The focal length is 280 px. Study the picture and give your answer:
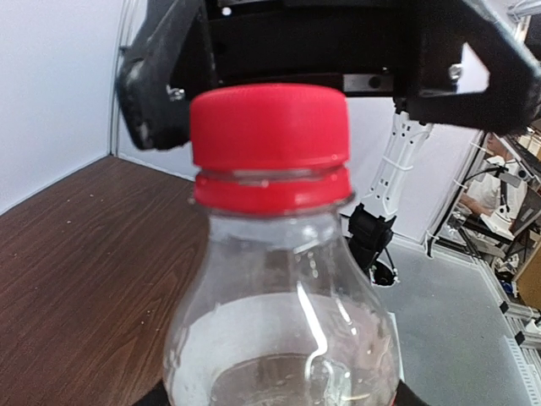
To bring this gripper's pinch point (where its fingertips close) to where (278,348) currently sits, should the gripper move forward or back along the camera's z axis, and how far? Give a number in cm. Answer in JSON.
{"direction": "back", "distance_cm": 4.0}

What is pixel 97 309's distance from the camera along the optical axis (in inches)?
13.52

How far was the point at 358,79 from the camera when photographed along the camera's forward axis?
11.2 cm

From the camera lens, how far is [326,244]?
60mm

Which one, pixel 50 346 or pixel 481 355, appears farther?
pixel 481 355

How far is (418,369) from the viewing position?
0.387 meters

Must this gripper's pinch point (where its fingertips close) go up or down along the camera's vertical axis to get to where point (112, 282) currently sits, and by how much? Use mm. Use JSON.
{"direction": "down", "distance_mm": 61}

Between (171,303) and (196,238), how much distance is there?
0.176 meters

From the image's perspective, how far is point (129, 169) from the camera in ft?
2.345

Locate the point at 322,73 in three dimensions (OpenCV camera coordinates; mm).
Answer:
(19, -58, 109)

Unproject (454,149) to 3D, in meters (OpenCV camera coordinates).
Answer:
(0.461, -0.163, 0.633)

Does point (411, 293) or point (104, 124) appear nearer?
point (411, 293)

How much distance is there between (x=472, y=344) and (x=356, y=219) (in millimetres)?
370

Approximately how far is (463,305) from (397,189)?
1.206ft

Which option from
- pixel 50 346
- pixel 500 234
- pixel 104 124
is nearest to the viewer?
pixel 50 346

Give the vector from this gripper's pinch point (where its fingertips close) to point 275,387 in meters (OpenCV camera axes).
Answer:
(-0.001, -0.018, -0.044)

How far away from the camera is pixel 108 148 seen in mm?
785

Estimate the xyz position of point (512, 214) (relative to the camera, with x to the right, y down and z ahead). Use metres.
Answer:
(1.105, 0.012, 1.025)

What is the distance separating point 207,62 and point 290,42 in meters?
0.035

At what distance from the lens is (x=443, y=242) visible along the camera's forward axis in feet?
2.772

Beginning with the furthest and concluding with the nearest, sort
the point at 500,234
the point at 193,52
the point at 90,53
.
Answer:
1. the point at 500,234
2. the point at 90,53
3. the point at 193,52

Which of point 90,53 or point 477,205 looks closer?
point 90,53

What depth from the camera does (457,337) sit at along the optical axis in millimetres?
463

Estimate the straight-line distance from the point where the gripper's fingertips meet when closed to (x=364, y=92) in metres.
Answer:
0.116

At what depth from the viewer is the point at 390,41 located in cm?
9.7

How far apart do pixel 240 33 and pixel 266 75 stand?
0.84 inches

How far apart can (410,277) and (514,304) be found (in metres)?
0.349
